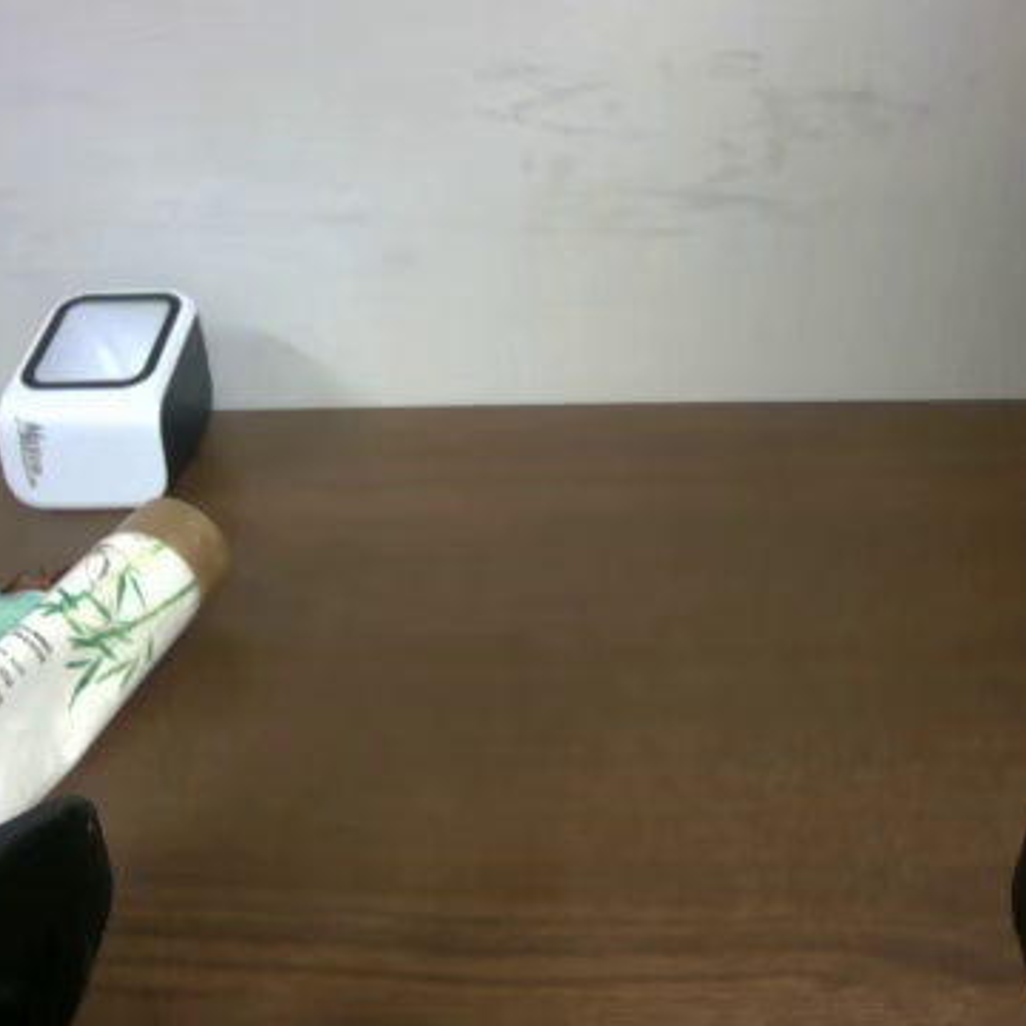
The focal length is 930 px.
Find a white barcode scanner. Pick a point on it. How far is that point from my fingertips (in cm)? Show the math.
Where the fingertips would meet: pixel (554, 849), depth ≈ 9.5 cm
White barcode scanner: pixel (104, 403), depth ≈ 49.2 cm
Forward = object depth − fingertip depth = 49.2 − 9.5 = 39.7 cm
Right of the fingertips ≈ -24.1 cm
Down from the fingertips ≈ -9.2 cm
Distance = √(forward² + right² + down²) = √(39.7² + (-24.1)² + (-9.2)²) = 47.3 cm
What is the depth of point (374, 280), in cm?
59.3
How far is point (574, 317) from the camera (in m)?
0.606
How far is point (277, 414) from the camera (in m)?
0.626
